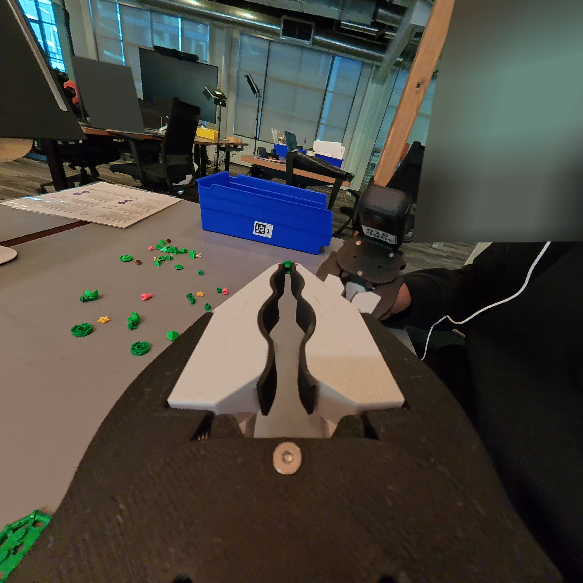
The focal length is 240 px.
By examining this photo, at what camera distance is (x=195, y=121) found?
2.06m

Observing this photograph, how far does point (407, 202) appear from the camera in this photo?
20.7 cm

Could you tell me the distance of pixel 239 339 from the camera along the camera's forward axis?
0.08 m

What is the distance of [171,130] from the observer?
1835mm

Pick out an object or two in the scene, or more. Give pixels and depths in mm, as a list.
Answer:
- grey table (63, 394): 191 mm
- printed sheet (94, 203): 536 mm
- blue bin (265, 211): 504 mm

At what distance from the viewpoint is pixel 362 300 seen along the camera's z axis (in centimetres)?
26.2

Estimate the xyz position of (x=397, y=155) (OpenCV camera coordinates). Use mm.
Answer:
(1070, -1363, 2460)

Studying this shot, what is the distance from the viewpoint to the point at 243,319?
0.304 feet

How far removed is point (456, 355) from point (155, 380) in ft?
1.16

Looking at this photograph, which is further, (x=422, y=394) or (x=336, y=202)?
(x=336, y=202)

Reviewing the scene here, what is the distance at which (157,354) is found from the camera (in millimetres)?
241

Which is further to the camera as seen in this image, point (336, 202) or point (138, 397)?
point (336, 202)

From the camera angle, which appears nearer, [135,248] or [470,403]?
[470,403]

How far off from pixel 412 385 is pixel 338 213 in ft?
12.71

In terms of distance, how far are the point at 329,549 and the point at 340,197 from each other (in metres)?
4.88

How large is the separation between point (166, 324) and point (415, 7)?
449.1 cm

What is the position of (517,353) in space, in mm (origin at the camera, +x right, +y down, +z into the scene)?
(205, 56, 221)

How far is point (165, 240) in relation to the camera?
45.7 cm
